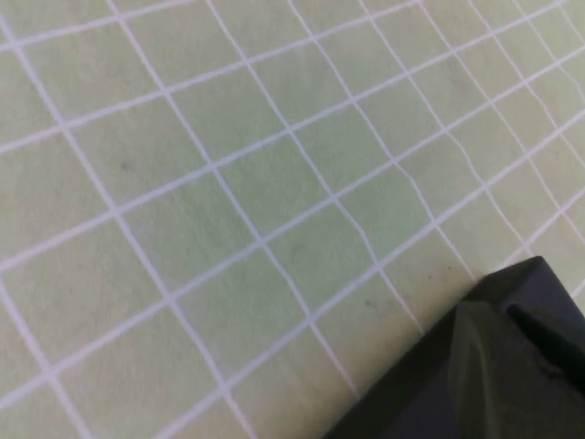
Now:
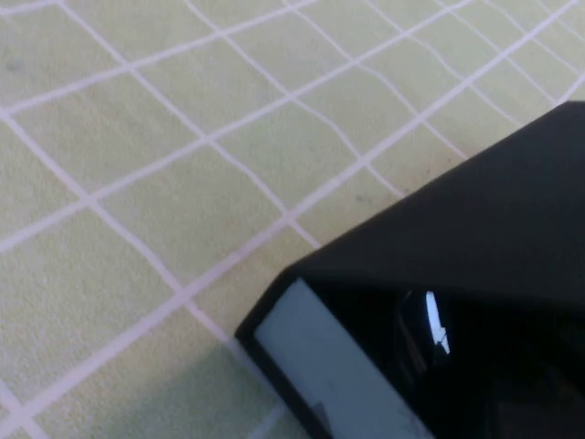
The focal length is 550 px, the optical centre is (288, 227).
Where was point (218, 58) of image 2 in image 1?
[279, 160]
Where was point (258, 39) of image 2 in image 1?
[314, 139]
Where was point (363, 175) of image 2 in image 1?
[375, 280]
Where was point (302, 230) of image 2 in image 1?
[318, 331]
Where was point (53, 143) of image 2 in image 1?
[145, 245]
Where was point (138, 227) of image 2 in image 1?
[199, 325]
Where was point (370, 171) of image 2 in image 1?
[382, 277]
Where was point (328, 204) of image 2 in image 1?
[342, 308]
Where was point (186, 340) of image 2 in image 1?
[222, 422]
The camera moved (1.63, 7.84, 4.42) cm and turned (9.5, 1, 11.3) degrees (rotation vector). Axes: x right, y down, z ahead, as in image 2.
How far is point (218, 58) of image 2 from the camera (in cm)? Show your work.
Match in image 1: (279, 160)
Lens distortion: small
With the camera's turn undone = (279, 160) rotated by (-9.5, -1, -11.3) degrees = (266, 255)
Shift in y = 255 - 58 = 197 px
Pixels from centre = 255 - 227 = 28 px
Depth = (focal length * move down - pixels from centre * move ahead) / shift = (550 * 7.84 - 28 * 4.42) / 197 = (4312 - 123.76) / 197 = 4188.24 / 197 = 21.3 cm
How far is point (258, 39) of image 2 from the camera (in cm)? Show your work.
Match in image 1: (314, 139)
Lens distortion: small
With the camera's turn undone = (314, 139) rotated by (-9.5, -1, -11.3) degrees = (296, 228)
Shift in y = 228 - 39 = 189 px
Pixels from centre = 228 - 227 = 1 px
Depth = (focal length * move down - pixels from centre * move ahead) / shift = (550 * 7.84 - 1 * 4.42) / 189 = (4312 - 4.42) / 189 = 4307.58 / 189 = 22.8 cm
